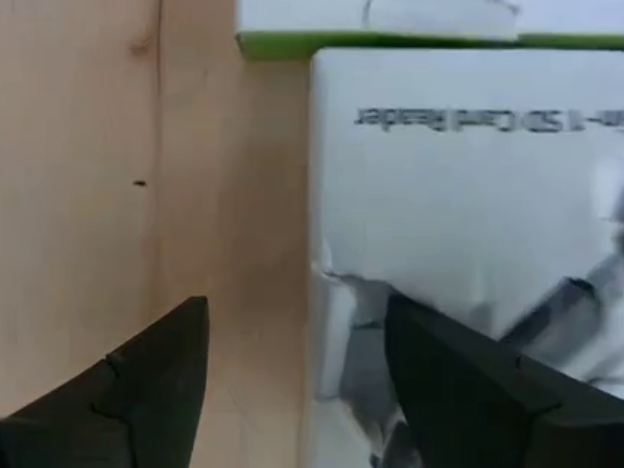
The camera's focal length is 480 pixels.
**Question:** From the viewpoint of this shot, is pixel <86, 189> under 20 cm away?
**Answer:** yes

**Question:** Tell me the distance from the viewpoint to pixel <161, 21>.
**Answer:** about 10.0 cm

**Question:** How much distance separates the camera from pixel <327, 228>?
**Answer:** about 9.1 cm

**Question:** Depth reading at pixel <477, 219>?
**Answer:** about 9.3 cm

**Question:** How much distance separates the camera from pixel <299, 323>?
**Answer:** about 10.8 cm

